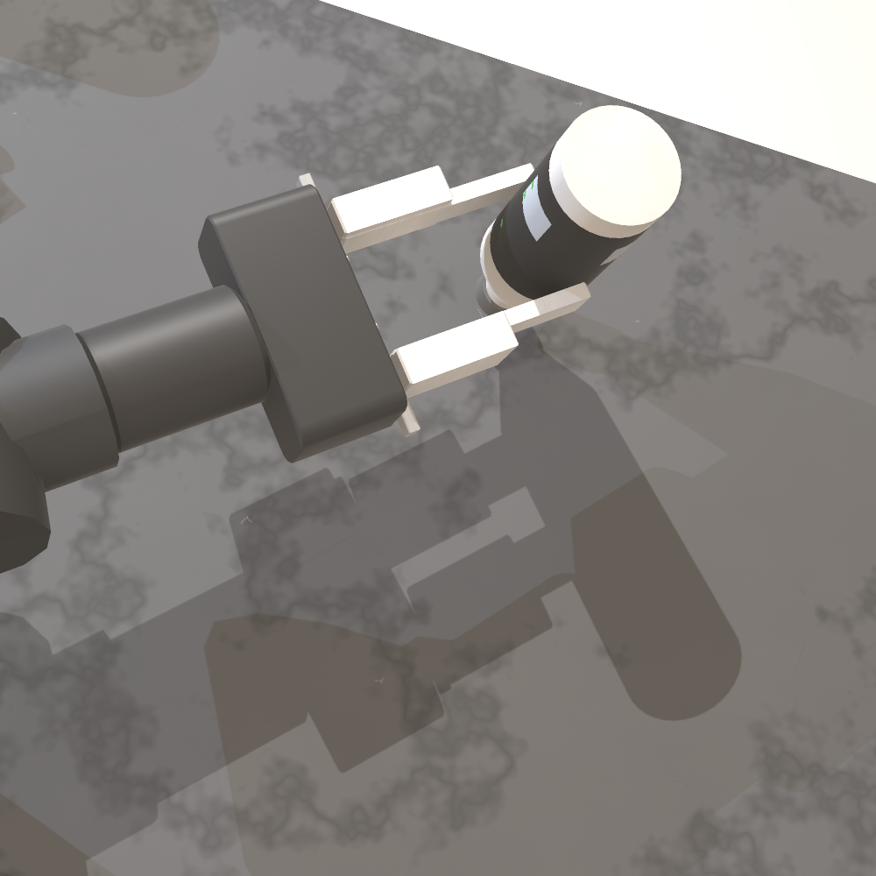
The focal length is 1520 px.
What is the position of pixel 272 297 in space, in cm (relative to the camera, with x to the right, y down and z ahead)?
(-7.3, -6.2, 67.6)

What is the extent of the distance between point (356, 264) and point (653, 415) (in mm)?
183

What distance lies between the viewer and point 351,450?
0.801m

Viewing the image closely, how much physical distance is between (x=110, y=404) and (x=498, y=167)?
0.327m

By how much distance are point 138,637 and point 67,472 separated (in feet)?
0.439

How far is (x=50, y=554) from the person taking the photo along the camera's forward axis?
0.761 m

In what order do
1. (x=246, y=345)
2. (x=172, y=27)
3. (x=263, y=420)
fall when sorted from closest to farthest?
(x=246, y=345) < (x=263, y=420) < (x=172, y=27)

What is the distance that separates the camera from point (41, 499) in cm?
63.3

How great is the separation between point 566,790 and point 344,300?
0.859 ft

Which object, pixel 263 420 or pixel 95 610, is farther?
pixel 263 420

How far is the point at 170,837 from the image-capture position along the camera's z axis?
71.3cm

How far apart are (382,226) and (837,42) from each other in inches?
59.32

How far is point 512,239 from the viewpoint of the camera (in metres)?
0.725

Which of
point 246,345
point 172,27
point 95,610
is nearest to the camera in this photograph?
point 246,345

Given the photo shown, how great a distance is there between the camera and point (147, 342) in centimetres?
65.1

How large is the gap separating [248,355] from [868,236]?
1.346ft

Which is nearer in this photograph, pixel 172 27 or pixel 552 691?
pixel 552 691

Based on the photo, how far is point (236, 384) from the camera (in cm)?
66.6

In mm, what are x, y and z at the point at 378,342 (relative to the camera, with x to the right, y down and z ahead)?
(-27, -43, 684)

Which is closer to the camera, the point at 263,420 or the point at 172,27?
the point at 263,420

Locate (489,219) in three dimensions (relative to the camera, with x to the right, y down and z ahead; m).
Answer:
(0.029, -0.124, 0.866)

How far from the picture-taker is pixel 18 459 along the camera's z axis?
62.2 cm

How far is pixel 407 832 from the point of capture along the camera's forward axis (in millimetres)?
725
